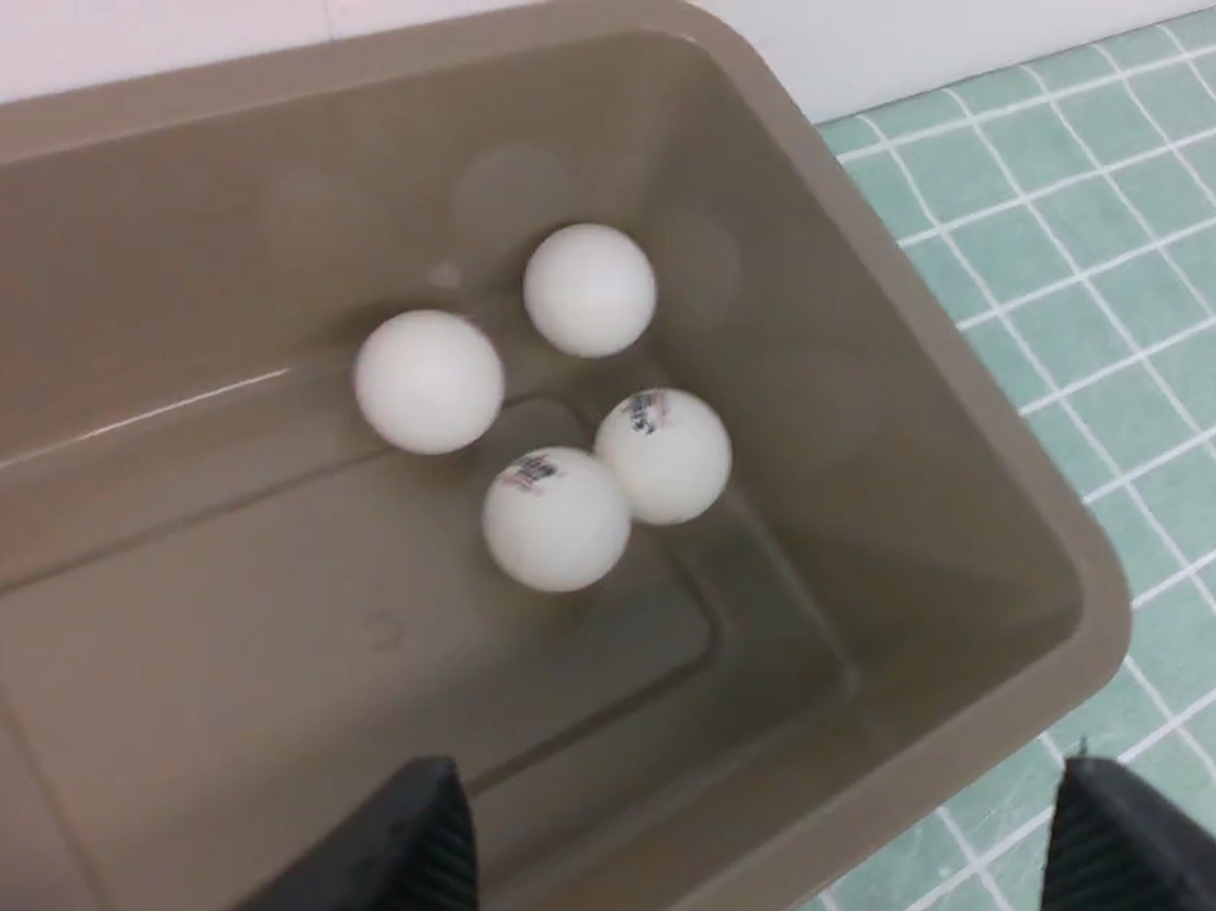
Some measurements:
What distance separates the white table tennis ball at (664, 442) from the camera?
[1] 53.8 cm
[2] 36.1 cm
2
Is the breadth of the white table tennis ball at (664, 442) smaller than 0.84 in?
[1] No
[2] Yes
1
